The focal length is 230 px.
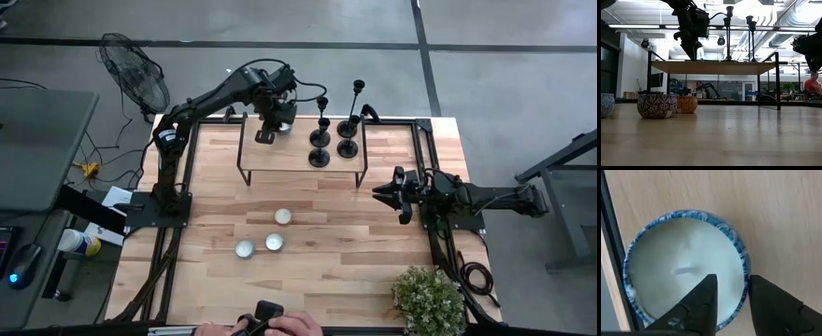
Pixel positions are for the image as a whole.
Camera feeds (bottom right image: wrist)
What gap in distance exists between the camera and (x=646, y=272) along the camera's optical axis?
0.372 ft

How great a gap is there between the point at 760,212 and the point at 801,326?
0.080 meters

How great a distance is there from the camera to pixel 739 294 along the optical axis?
4.16 inches

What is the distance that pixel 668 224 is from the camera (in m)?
0.110

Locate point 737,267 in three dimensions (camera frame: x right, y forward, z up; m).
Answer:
(0.012, 0.108, -0.007)

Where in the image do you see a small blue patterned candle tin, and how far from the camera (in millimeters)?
(679, 269), 115 millimeters

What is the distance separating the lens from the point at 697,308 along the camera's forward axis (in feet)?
0.235

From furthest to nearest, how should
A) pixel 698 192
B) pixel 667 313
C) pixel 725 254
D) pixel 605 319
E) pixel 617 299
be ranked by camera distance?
pixel 605 319, pixel 617 299, pixel 698 192, pixel 725 254, pixel 667 313

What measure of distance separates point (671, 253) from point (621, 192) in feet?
0.177

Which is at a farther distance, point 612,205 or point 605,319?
point 605,319

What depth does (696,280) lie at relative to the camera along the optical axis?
0.115 meters

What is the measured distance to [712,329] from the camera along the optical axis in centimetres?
7.4

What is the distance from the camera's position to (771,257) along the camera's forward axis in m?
0.132

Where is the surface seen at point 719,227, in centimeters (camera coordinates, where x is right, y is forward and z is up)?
(0.4, 10.2, 1.1)

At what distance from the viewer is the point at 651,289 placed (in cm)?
11.4

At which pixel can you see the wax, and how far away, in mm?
(689, 251), 114 mm

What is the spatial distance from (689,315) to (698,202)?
0.263 feet

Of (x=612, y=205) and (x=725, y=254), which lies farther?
(x=612, y=205)
